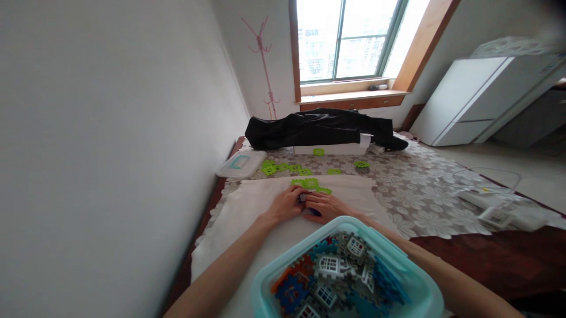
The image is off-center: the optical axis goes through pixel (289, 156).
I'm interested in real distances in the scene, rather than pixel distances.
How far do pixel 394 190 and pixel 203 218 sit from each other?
0.662 m

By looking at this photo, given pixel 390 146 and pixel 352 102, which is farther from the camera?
pixel 352 102

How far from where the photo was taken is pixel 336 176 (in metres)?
0.568

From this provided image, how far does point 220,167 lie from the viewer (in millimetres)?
674

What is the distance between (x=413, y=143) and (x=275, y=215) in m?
0.874

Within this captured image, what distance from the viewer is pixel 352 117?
0.670 meters

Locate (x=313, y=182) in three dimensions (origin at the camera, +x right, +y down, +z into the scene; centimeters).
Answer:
(9.0, 13.2, 53.4)

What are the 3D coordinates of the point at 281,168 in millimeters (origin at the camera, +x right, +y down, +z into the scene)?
(-38, 70, 639)

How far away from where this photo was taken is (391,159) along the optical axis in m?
0.644

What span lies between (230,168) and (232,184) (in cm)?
14.0

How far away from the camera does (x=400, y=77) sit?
193.4cm

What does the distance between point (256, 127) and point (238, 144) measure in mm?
259

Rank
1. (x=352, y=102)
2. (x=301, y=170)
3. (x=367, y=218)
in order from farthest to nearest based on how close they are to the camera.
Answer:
(x=352, y=102), (x=301, y=170), (x=367, y=218)

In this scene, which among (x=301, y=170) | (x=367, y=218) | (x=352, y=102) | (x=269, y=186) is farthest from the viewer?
(x=352, y=102)

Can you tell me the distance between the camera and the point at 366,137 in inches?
22.87

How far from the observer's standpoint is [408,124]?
2.371 m

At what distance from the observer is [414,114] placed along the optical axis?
2226 millimetres

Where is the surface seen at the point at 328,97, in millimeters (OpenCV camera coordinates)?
(557, -1135, 2028)

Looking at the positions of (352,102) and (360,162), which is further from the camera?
(352,102)

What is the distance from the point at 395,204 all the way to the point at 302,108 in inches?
72.90

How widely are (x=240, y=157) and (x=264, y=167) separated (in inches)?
6.90

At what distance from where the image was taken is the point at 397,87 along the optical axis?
6.673 feet

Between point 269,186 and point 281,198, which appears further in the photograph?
point 269,186
